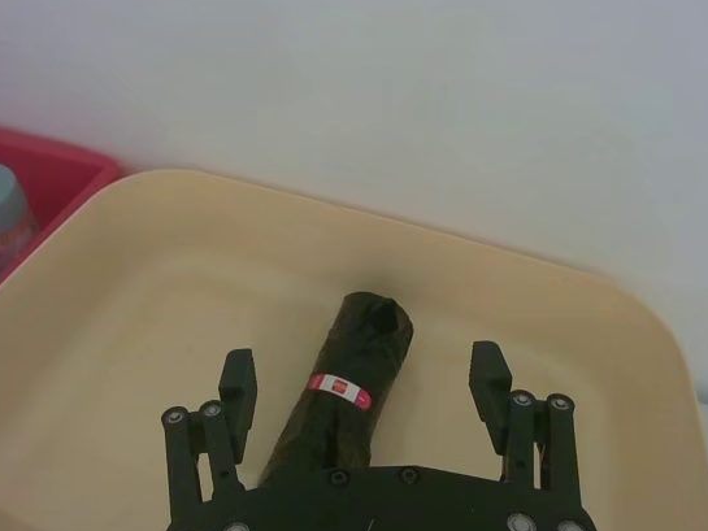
How far is the point at (x=620, y=468) located from the garbage bag located at (x=347, y=390)?
[a] 16 centimeters
[b] 28 centimeters
Answer: [a] 16 centimeters
Quick check: how far is the point at (x=599, y=462) from the point at (x=164, y=9)?
[a] 72 centimeters
[b] 35 centimeters
[c] 17 centimeters
[d] 146 centimeters
Answer: [b] 35 centimeters
Work out whether the point at (x=620, y=468) or the point at (x=530, y=38) is the more distant one.
[a] the point at (x=620, y=468)
[b] the point at (x=530, y=38)
Answer: [a] the point at (x=620, y=468)
How far does the garbage bag located at (x=347, y=390) lie from the point of view of this shot?
[a] 52 centimeters
[b] 28 centimeters
Answer: [b] 28 centimeters
